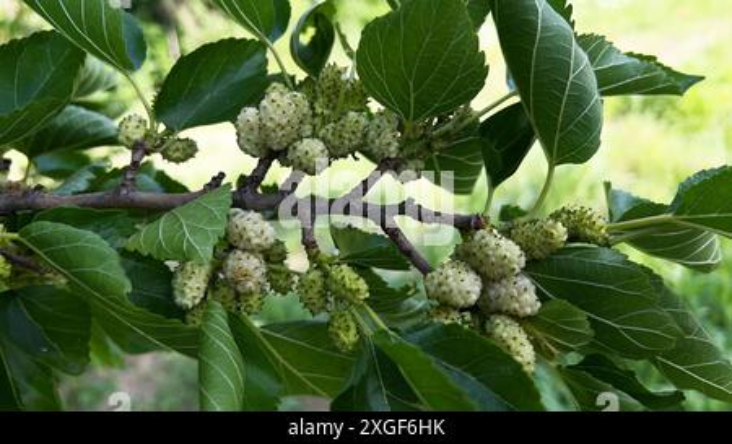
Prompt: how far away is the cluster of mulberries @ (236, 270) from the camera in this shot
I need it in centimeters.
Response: 44

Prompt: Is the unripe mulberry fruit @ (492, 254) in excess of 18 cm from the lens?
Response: Yes

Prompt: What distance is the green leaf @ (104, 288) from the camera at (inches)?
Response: 16

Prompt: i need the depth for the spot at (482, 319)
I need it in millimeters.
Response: 450

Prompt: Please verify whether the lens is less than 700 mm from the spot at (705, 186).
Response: Yes

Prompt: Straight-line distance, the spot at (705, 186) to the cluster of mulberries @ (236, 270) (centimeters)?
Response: 14

